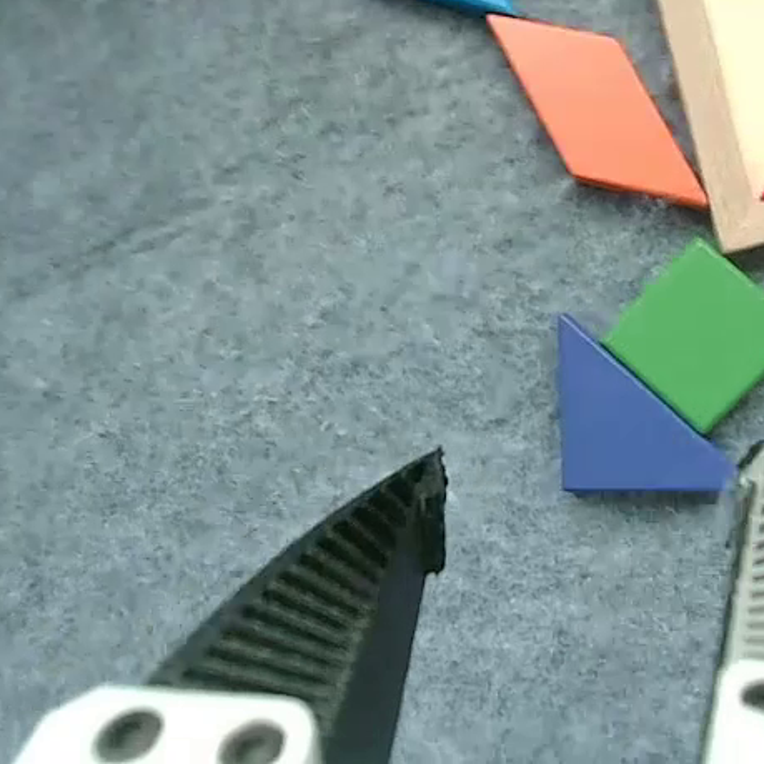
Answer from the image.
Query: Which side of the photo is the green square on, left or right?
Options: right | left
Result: right
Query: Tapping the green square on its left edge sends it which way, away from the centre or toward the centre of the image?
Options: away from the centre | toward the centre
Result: away from the centre
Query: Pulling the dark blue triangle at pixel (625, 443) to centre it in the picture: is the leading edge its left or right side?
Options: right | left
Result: left
